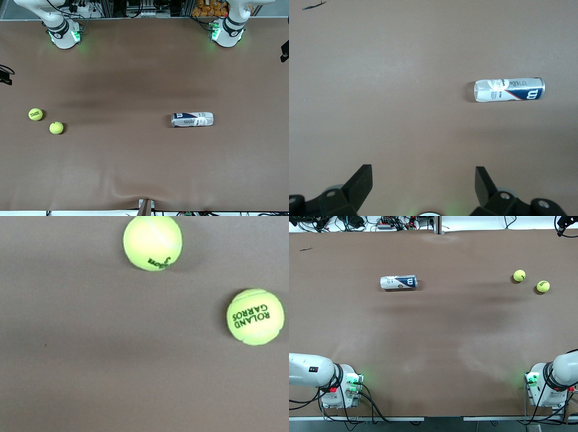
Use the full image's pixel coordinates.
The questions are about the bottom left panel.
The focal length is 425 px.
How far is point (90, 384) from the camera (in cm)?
58.0
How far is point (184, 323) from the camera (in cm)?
55.2
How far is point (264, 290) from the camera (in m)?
0.51
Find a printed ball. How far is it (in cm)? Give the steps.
Pixel: (254, 316)
Edges: (225, 317), (285, 317)
Span in pixels = 285 - 225 = 60 px
Actual span: about 6.9 cm
Distance from the camera = focal length * actual span / span in pixels = 425 * 6.9 / 60 = 48.9 cm
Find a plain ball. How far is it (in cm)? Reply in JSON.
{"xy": [152, 240], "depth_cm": 46.5}
